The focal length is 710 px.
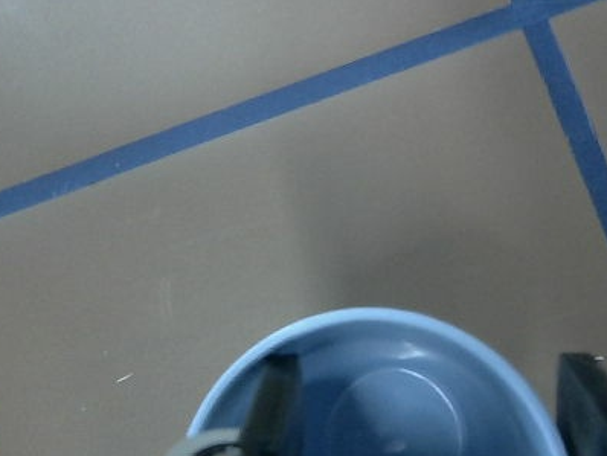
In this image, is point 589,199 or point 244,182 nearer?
point 589,199

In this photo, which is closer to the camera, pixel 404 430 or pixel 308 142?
pixel 404 430

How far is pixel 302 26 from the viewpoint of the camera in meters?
0.264

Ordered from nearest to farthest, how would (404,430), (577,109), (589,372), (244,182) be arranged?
(589,372)
(404,430)
(577,109)
(244,182)

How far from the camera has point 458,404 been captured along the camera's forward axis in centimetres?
21.4

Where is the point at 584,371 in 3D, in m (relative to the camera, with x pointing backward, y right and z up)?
(-0.142, 0.058, -0.030)

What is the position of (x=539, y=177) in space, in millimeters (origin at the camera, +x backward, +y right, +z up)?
(-240, 81, 17)

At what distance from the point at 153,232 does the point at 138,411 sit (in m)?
0.063

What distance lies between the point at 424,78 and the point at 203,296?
0.111m

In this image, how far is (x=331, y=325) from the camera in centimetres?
17.2

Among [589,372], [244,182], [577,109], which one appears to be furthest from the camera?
[244,182]

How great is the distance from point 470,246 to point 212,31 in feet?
0.407

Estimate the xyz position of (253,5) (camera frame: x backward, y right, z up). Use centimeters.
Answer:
(-26.8, -1.8, 8.3)

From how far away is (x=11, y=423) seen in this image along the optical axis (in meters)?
0.267

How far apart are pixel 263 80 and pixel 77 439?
0.144 metres

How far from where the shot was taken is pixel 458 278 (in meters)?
0.242

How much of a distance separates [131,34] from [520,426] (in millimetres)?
200

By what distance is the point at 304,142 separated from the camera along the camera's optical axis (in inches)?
10.17

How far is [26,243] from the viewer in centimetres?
27.4

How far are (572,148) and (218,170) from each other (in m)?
0.126

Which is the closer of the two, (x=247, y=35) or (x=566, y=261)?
(x=566, y=261)

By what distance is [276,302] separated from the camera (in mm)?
253

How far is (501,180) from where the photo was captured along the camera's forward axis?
9.56 inches
